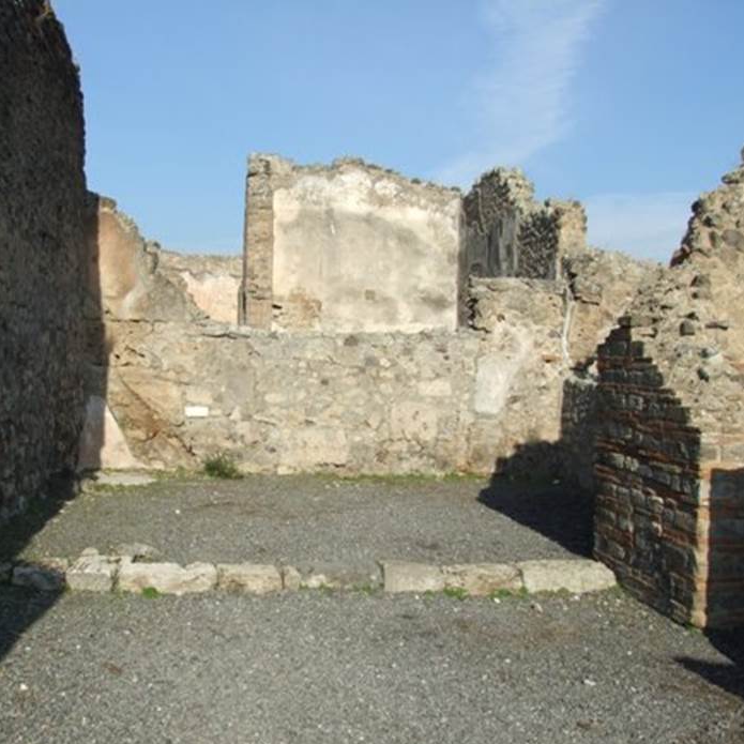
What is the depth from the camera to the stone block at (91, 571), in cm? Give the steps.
Opposite edges: (65, 571), (117, 571)
True size across the view ≈ 32.5 cm
Size in the image = 117 - 65 = 52 px
Focal length ≈ 860 px
Depth = focal length × true size / size in the image = 860 × 32.5 / 52 = 537.5 cm
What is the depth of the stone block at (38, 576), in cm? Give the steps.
Opposite edges: (11, 576), (65, 577)
True size across the view ≈ 33.8 cm
Size in the image = √((65 - 11)² + (577 - 576)²) = 54 px
Depth = focal length × true size / size in the image = 860 × 33.8 / 54 = 538.3 cm
